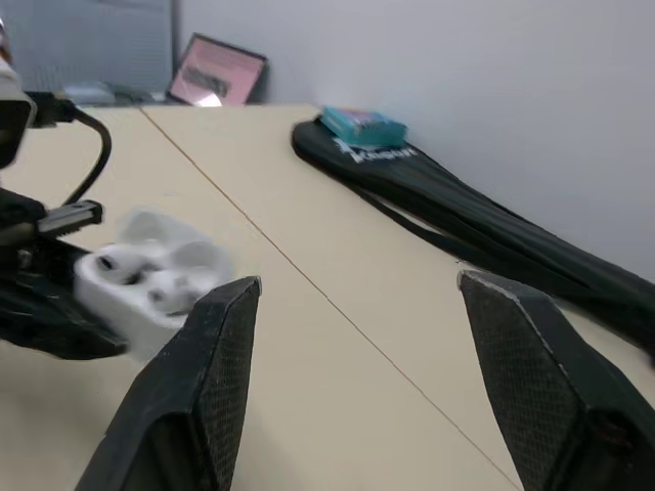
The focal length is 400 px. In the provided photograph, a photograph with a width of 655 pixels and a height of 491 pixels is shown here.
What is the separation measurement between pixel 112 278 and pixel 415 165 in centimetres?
55.8

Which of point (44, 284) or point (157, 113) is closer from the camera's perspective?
point (44, 284)

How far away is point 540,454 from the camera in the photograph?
2.59 inches

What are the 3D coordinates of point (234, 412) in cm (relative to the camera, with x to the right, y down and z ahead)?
(-1.8, 3.1, 7.5)

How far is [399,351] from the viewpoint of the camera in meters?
0.349

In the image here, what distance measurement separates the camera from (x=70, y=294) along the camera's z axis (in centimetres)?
15.8

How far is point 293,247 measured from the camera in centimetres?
44.1

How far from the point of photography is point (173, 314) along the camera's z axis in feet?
0.475

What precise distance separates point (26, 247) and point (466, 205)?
0.482 m

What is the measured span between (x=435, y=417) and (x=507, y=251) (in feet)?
0.822

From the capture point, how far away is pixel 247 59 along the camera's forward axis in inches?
41.72

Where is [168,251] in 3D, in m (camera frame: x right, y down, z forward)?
(-0.063, 0.002, 0.157)

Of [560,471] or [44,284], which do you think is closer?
[560,471]

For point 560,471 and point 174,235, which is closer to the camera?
point 560,471

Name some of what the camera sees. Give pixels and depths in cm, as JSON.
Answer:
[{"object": "case", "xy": [155, 274], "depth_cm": 15.2}]

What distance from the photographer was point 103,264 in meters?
0.157

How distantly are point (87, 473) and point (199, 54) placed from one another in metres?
1.356

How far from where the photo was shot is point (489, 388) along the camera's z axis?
0.085m
